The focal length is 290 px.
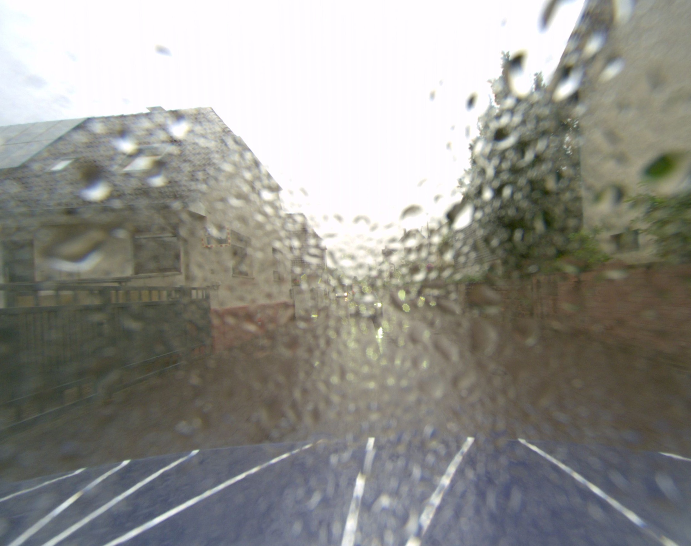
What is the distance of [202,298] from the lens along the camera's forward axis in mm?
7398

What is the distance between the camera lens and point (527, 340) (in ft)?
22.4

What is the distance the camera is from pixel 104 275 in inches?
313

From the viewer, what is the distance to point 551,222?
25.0 feet

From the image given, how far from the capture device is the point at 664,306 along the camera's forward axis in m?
4.10

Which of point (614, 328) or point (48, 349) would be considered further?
point (614, 328)

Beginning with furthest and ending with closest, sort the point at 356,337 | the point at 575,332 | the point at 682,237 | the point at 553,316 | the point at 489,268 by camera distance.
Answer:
the point at 489,268
the point at 356,337
the point at 553,316
the point at 575,332
the point at 682,237

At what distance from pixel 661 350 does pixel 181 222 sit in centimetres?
991

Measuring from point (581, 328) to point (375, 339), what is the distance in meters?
5.47

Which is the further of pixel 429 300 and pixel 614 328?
pixel 429 300

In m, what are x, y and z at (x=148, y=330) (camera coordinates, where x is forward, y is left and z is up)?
(5.46, 3.42, -1.03)

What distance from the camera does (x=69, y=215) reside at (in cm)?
708

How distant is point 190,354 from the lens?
6556 millimetres

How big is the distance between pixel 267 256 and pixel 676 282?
11.2 metres

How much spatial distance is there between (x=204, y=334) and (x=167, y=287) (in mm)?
1626

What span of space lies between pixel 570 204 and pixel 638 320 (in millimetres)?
4534

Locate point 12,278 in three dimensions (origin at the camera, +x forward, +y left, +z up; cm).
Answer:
(840, 848, -17)

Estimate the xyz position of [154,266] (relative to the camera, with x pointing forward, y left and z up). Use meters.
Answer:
(11.05, 6.62, 0.17)

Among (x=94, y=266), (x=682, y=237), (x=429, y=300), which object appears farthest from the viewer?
(x=429, y=300)

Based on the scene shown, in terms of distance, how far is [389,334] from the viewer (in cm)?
1001

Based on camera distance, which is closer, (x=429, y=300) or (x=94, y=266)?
(x=94, y=266)

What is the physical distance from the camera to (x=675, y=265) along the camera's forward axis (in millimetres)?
4010

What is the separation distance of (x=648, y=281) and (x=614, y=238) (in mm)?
2679
